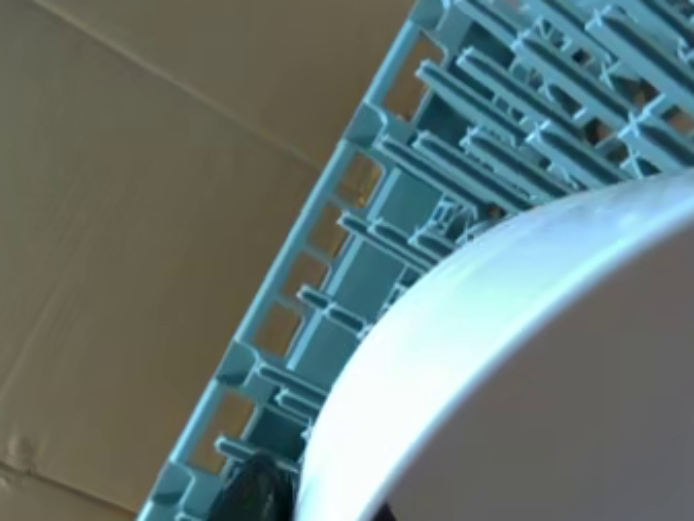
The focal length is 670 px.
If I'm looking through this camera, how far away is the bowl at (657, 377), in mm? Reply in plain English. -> From where the picture was taken, the bowl at (657, 377) is about 114 millimetres away.
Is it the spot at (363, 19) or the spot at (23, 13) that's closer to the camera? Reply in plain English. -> Comparing the spot at (363, 19) and the spot at (23, 13), the smaller distance from the camera belongs to the spot at (23, 13).
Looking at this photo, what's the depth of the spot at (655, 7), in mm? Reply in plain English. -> The image puts the spot at (655, 7) at a depth of 331 millimetres.
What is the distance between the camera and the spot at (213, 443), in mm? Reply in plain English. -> The distance between the lens and the spot at (213, 443) is 459 millimetres.
